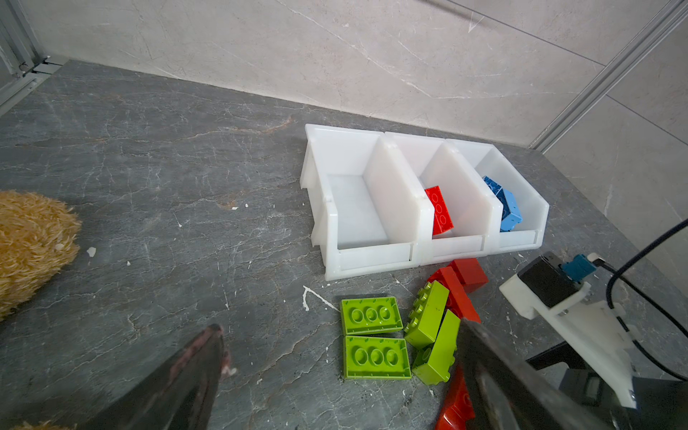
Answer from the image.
Query: Please tell me the depth of the green bricks at (375, 357) as seen from the camera. [mm] Just the number.
Result: 233
Query: Quick sanity check: the point at (350, 368) more than 300 millimeters out from the camera?
Result: no
Query: Is the point at (129, 296) more in the foreground than the point at (311, 111)?
Result: yes
